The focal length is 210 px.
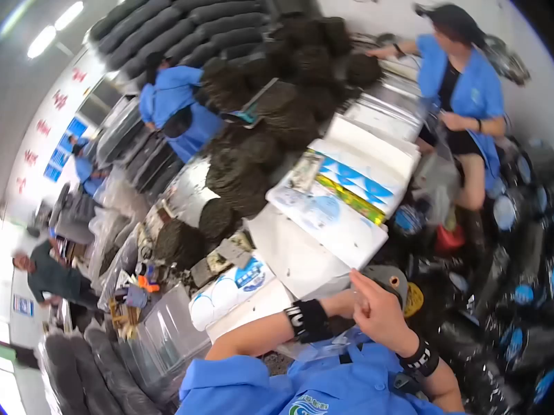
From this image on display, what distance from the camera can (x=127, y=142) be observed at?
5.172ft

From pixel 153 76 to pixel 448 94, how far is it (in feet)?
6.056

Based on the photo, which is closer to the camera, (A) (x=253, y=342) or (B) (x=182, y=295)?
(A) (x=253, y=342)

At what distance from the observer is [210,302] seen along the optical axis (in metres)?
0.779

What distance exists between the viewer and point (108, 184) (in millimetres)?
1783

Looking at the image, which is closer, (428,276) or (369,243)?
(369,243)

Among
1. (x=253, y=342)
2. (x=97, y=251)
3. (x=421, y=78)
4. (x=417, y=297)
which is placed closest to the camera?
(x=253, y=342)

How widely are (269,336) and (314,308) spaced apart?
100 mm

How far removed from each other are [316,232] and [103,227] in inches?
63.04

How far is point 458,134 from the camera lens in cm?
82.7

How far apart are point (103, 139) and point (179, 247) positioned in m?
1.761

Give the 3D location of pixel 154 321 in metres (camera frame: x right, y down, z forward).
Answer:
(-0.661, 0.607, 0.884)

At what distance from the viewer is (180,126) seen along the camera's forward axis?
1.237 m

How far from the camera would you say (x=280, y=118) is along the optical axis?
33.31 inches

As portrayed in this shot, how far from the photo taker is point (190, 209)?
1.193 meters

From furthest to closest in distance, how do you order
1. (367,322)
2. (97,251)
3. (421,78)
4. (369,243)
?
1. (97,251)
2. (421,78)
3. (369,243)
4. (367,322)

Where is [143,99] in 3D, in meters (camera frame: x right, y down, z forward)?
(-1.009, -0.854, 1.238)

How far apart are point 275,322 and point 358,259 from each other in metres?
0.402

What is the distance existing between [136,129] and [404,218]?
7.353 ft

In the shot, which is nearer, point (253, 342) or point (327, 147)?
point (253, 342)

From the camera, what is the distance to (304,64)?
0.993 meters

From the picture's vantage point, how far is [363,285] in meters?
0.312

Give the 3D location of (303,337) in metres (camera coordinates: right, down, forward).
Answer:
(0.056, 0.260, 0.365)
